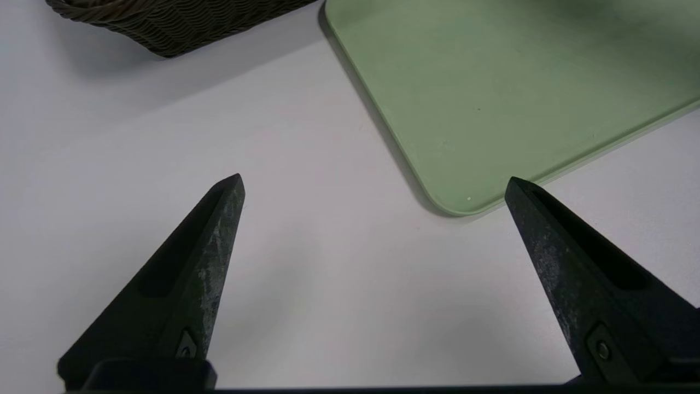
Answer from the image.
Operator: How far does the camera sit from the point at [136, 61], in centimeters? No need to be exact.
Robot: about 35 centimeters
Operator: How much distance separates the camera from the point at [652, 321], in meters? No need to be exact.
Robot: about 0.07 meters
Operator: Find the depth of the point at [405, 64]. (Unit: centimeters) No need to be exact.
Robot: about 34 centimeters
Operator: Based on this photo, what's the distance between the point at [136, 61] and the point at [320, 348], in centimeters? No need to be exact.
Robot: about 33 centimeters
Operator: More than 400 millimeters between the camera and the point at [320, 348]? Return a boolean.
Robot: false
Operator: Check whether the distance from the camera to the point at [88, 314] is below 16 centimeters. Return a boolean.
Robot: false
